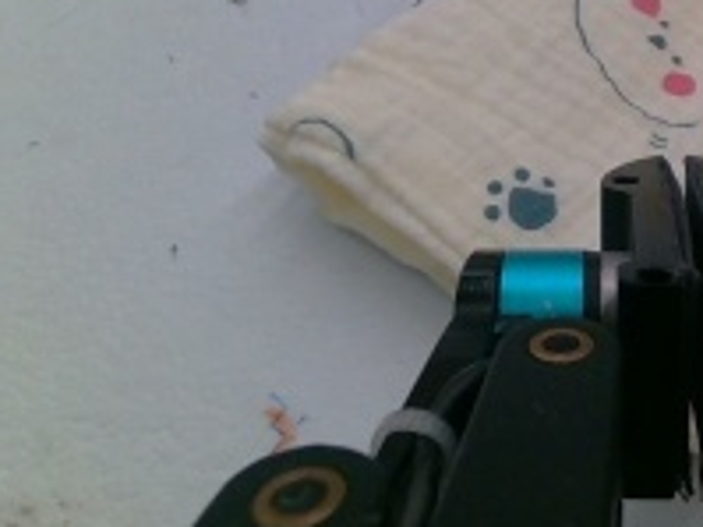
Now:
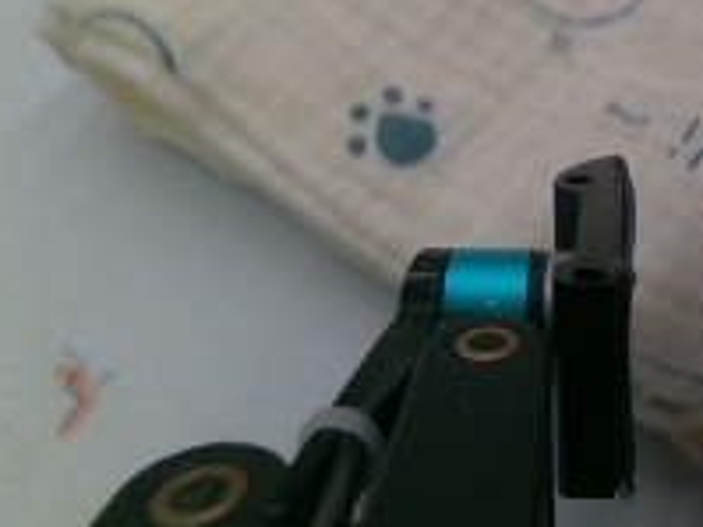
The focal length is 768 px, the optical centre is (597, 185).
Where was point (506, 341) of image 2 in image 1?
on the gripper
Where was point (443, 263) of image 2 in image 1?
on the gripper
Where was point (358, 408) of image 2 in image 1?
on the gripper
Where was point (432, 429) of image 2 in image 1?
on the gripper
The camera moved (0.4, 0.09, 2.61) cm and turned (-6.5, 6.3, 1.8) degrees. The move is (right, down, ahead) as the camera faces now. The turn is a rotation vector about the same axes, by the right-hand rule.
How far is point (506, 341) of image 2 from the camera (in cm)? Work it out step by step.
Match in image 1: it moves with the camera, so can't triangulate
Estimated depth ≈ 7.0 cm
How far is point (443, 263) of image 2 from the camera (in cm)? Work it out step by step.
Match in image 1: it moves with the camera, so can't triangulate
Estimated depth ≈ 8.2 cm
